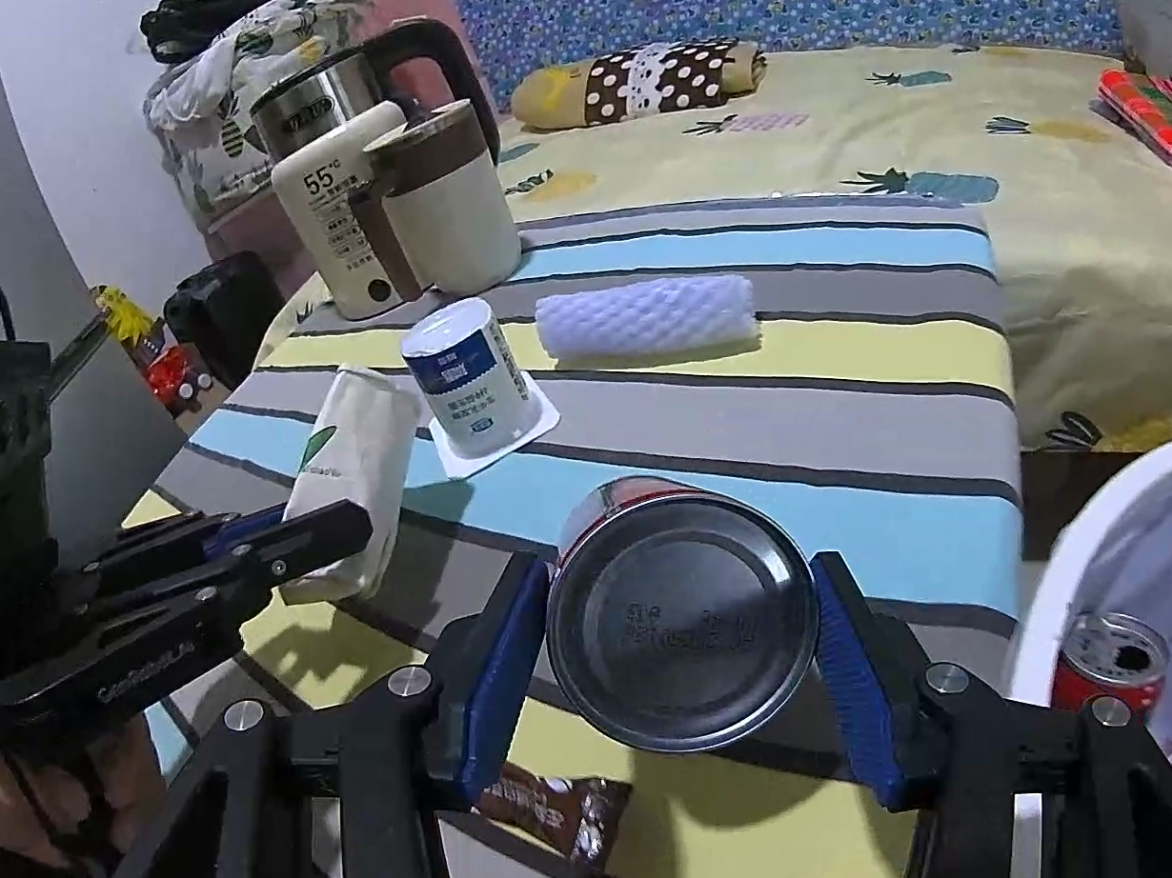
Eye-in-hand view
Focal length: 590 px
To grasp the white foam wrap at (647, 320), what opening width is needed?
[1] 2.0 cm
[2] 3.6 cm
2
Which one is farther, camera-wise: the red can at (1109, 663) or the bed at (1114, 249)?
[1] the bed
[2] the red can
1
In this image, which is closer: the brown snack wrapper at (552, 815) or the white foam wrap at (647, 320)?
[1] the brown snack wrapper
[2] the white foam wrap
1
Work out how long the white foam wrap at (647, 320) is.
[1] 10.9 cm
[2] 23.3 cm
1
